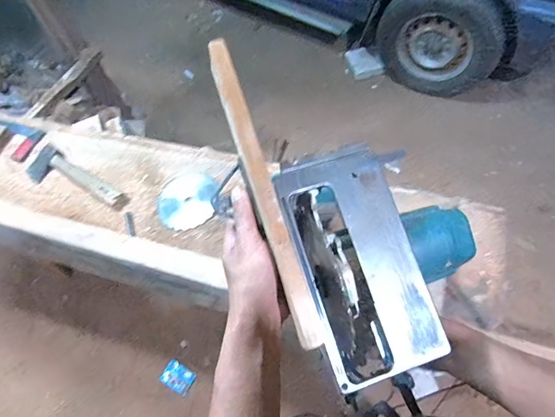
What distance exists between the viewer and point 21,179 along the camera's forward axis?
1.14 metres

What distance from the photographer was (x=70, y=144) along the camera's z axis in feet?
3.70

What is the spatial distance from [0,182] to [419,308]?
126.7 cm

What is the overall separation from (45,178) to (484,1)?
74.98 inches

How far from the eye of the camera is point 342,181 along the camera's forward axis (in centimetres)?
42.8

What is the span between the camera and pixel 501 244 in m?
0.88

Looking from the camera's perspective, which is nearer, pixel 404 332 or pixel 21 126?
pixel 404 332

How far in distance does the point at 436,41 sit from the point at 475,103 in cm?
45.8

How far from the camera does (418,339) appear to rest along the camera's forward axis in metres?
0.40

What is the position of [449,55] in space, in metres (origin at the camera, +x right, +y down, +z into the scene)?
(0.918, -0.815, 2.018)

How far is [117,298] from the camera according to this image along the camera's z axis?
1.47m

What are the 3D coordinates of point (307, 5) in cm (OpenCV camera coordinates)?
(18.9, -126.0, 235.6)

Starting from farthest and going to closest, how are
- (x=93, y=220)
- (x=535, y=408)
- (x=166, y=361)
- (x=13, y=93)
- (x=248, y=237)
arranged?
1. (x=13, y=93)
2. (x=166, y=361)
3. (x=93, y=220)
4. (x=535, y=408)
5. (x=248, y=237)

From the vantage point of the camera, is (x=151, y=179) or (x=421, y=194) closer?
(x=421, y=194)

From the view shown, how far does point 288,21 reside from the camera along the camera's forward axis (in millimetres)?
2549

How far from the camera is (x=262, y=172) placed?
0.36 m

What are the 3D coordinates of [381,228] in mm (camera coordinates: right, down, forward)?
(115, 22, 420)

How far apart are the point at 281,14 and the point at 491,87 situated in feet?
4.47

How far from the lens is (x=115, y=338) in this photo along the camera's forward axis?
144.8 cm

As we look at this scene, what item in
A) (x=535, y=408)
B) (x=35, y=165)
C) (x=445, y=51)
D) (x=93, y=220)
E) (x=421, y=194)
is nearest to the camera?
(x=535, y=408)

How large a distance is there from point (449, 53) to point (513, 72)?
330 millimetres

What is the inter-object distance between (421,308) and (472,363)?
4.91 inches
